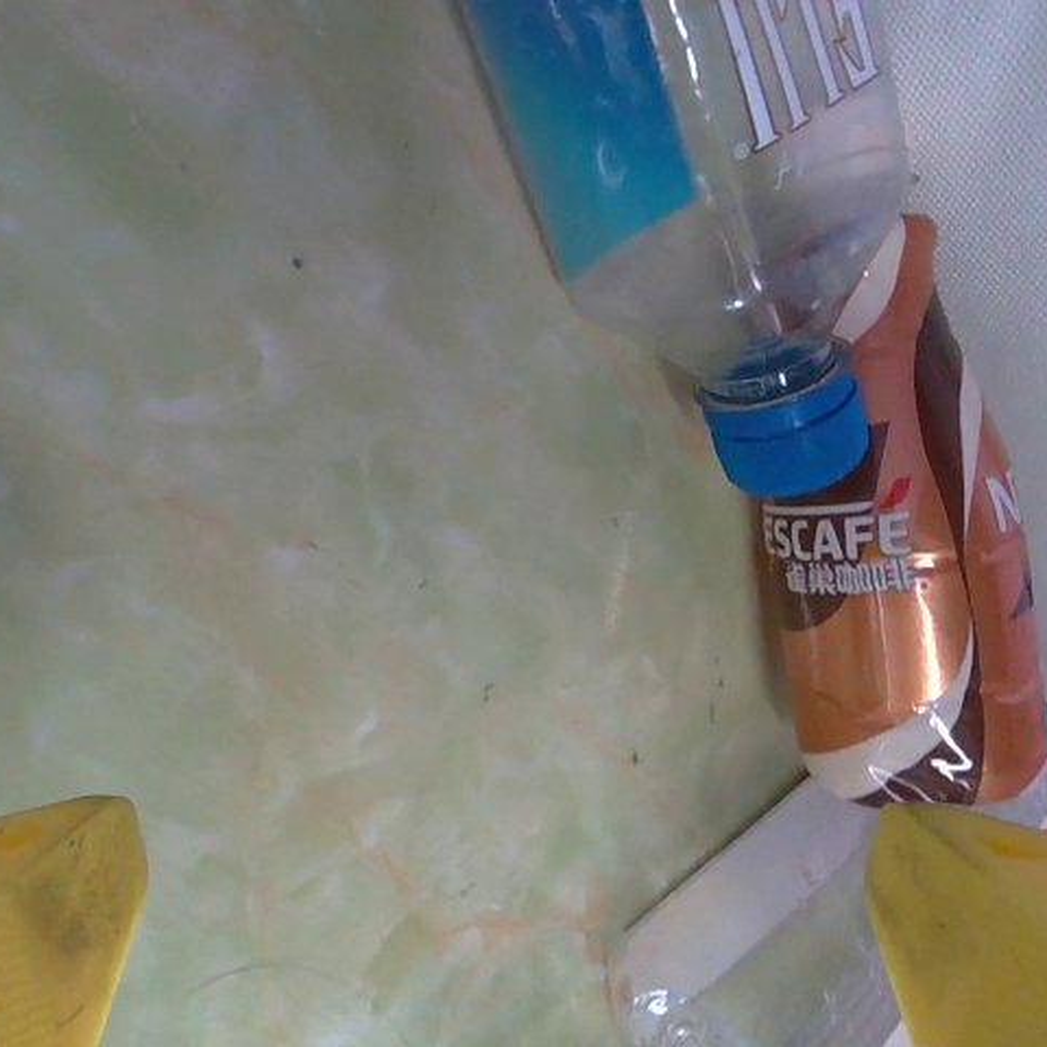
<question>Please work out how wide the blue cap at (x=788, y=424) is. Round it.</question>
<answer>~1 in</answer>
<question>Measure the brown bottle at (x=899, y=583) to the blue cap at (x=788, y=424), straight line. Round it.</question>
<answer>~2 in</answer>
